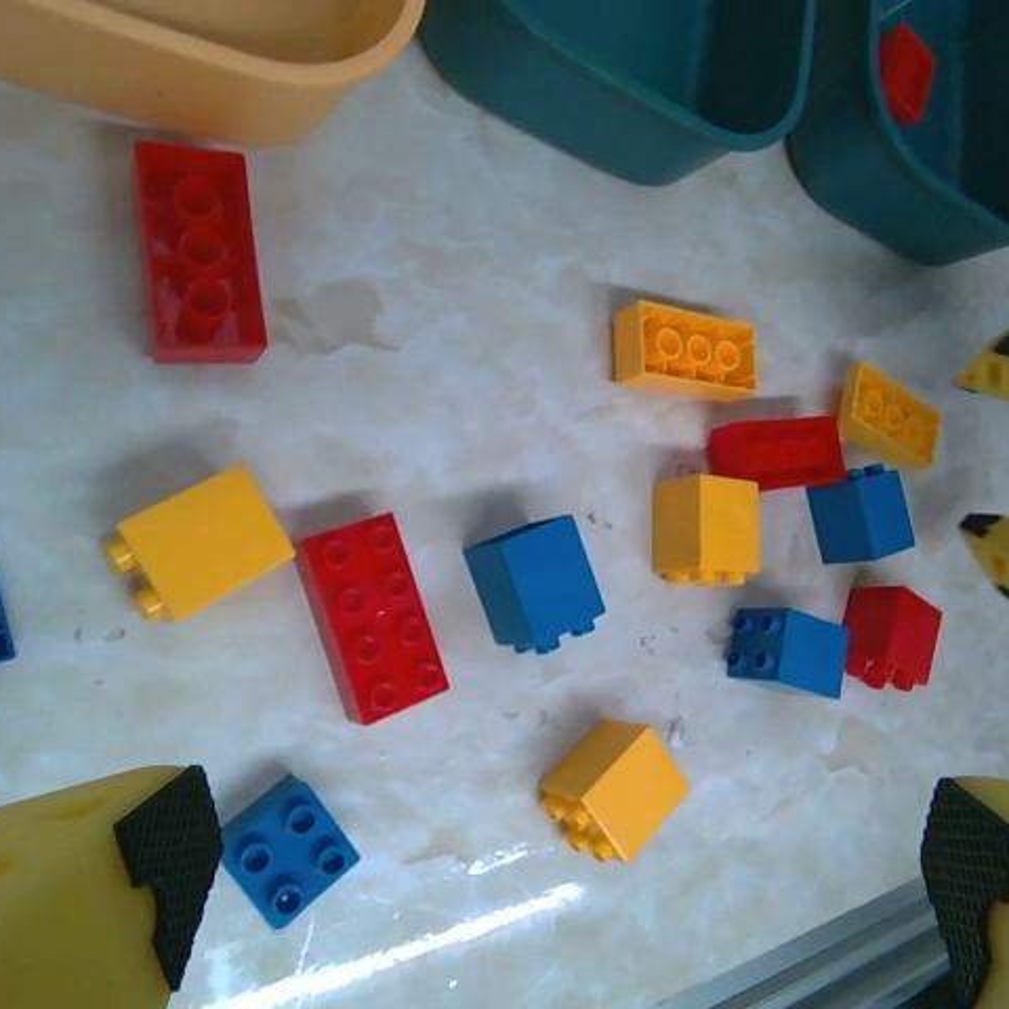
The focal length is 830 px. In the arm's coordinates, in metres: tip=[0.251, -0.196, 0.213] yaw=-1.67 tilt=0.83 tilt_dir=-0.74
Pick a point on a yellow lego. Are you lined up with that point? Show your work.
Yellow lego: pixel (211, 537)
Where the gripper would land if lowered vertically: (223, 712)
Offset right in the picture ≈ -0.014 m
Offset up in the picture ≈ 0.051 m
Picture right, in the arm's axes = (cos(yaw), sin(yaw)) = (cos(-1.67), sin(-1.67)) = (-0.099, -0.995)
Picture up, in the arm's axes = (-sin(yaw), cos(yaw)) = (0.995, -0.099)
Move = offset right · picture right + offset up · picture up = -0.014 · (-0.099, -0.995) + 0.051 · (0.995, -0.099) = (0.052, 0.009) m
Target = tip + move = (0.251, -0.196) + (0.052, 0.009) = (0.303, -0.187) m
Length of the move = √(0.052² + 0.009²) = 0.053 m
Lined up (within 0.02 m)? 0.053 ≥ 0.02, so no
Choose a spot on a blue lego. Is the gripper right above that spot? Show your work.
Blue lego: pixel (286, 852)
Where the gripper would land if lowered vertically: (223, 712)
Offset right in the picture ≈ 0.017 m
Offset up in the picture ≈ -0.041 m
Picture right, in the arm's axes = (cos(yaw), sin(yaw)) = (cos(-1.67), sin(-1.67)) = (-0.099, -0.995)
Picture up, in the arm's axes = (-sin(yaw), cos(yaw)) = (0.995, -0.099)
Move = offset right · picture right + offset up · picture up = 0.017 · (-0.099, -0.995) + (-0.041) · (0.995, -0.099) = (-0.042, -0.013) m
Target = tip + move = (0.251, -0.196) + (-0.042, -0.013) = (0.209, -0.209) m
Length of the move = √((-0.042)² + (-0.013)²) = 0.044 m
Lined up (within 0.02 m)? 0.044 ≥ 0.02, so no
